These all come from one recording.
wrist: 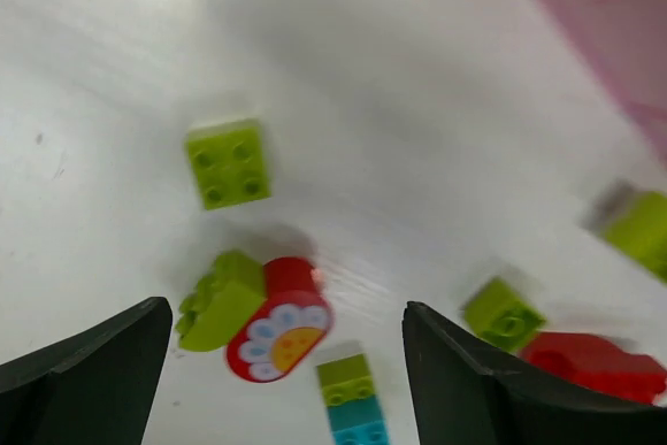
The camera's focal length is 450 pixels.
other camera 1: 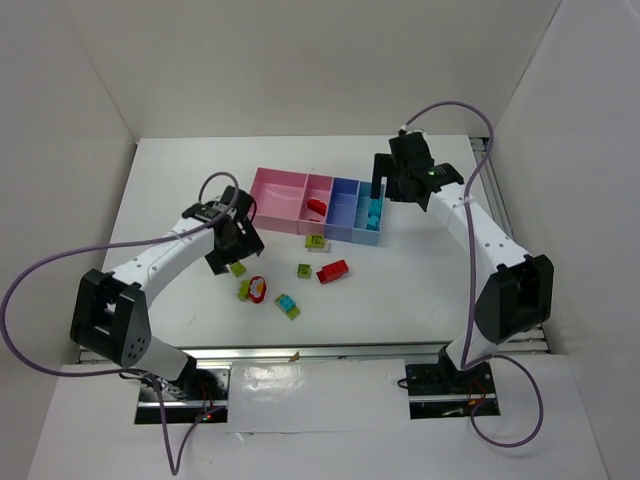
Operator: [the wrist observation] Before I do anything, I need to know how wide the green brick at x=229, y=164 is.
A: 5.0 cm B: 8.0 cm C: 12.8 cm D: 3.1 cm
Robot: D
